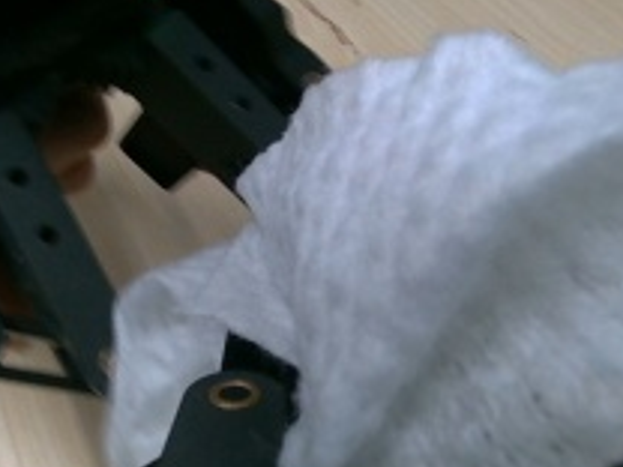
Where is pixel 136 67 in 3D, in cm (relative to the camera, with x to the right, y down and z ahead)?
(-3.4, -3.2, 12.5)

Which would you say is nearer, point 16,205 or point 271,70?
point 16,205

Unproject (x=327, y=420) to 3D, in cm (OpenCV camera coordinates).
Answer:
(0.2, 2.0, 6.9)

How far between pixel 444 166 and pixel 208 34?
0.08 metres

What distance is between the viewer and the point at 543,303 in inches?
2.46

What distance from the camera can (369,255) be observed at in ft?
0.23

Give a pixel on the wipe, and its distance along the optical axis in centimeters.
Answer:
[516,273], 6.3 centimeters

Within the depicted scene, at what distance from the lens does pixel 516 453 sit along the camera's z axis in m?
0.06

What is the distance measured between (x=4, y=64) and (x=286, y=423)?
0.07 m

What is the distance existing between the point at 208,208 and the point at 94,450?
0.295ft

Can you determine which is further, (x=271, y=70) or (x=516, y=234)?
(x=271, y=70)

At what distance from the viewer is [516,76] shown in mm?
70

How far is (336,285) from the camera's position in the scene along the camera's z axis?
7.2 cm

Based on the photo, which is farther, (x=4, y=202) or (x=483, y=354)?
(x=4, y=202)

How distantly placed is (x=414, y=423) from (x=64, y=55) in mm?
85

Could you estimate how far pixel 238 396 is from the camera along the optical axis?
0.254 feet

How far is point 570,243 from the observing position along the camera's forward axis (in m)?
0.06

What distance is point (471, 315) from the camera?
0.06m
